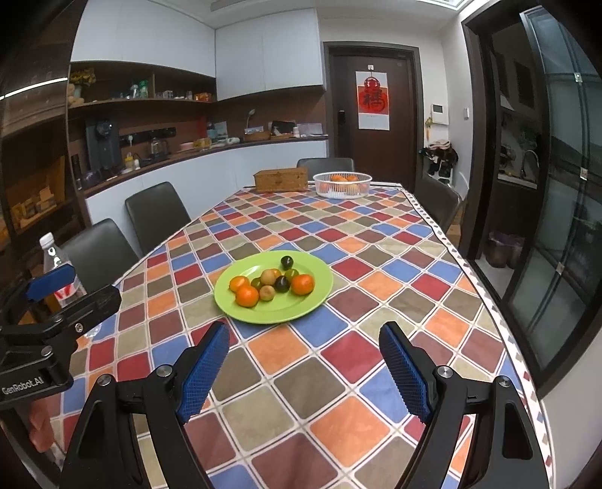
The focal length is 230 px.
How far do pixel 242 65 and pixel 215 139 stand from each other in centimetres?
88.0

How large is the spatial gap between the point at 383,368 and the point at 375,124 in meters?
2.457

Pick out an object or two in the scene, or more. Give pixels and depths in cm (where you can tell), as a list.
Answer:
- wicker box (280, 179): 105.4 cm
- water bottle (55, 255)
- green plate (241, 309): 36.5 cm
- white basket (341, 188): 88.2 cm

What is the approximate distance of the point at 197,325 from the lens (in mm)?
352

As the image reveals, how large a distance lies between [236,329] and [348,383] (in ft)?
0.620

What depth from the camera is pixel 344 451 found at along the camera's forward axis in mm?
178

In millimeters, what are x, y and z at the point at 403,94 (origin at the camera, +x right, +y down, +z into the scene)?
(1043, -1735, 1819)

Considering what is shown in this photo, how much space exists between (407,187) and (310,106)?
1.360m

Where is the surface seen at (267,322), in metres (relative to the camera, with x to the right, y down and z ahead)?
(-0.055, 0.093, 0.329)

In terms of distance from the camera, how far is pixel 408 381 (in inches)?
3.06

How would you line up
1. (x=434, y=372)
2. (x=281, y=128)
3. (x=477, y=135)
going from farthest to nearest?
(x=281, y=128) > (x=477, y=135) > (x=434, y=372)

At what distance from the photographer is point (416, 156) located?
6.728 feet

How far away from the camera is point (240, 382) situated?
0.856 feet

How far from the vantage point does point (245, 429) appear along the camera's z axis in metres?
0.204

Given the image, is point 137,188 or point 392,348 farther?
point 137,188

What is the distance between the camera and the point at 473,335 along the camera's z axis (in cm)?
28.5

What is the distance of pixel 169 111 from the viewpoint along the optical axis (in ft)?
4.897

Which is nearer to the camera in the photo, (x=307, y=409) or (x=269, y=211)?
(x=307, y=409)
